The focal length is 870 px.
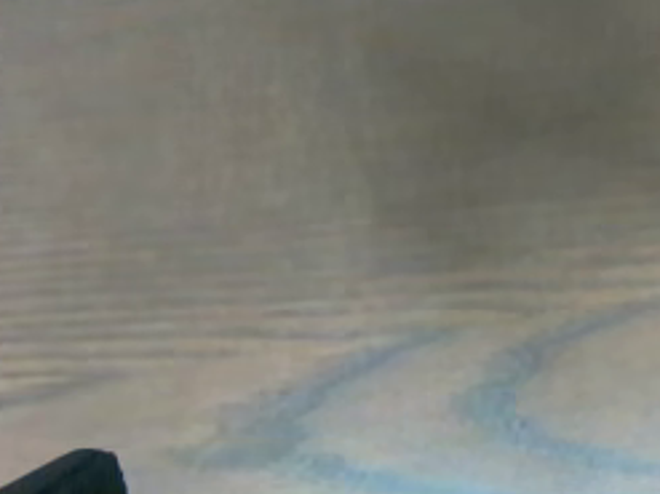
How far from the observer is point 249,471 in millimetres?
377

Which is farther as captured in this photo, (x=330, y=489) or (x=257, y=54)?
(x=257, y=54)

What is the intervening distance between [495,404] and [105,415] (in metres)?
0.163

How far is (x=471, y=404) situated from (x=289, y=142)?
141 millimetres

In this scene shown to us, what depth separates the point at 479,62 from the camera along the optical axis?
0.389 meters

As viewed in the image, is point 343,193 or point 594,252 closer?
point 594,252

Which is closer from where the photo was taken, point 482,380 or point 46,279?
point 482,380

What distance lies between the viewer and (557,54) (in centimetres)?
38.2

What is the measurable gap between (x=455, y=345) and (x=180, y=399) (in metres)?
0.117

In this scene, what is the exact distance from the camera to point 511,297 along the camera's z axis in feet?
1.202

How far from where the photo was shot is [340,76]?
0.402 m

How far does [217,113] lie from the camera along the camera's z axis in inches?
16.14

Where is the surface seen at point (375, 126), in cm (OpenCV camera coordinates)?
(2.1, -5.4, 39.3)

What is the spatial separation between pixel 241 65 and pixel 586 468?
0.235m

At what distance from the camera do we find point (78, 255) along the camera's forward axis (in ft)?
1.346

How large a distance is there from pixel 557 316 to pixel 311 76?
0.156m

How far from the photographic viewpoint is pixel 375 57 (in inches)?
15.74

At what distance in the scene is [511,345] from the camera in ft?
1.190

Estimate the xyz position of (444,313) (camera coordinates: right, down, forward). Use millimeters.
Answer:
(50, 28, 371)

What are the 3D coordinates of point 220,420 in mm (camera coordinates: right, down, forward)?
(-43, 72, 383)

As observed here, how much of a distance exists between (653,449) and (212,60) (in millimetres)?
261
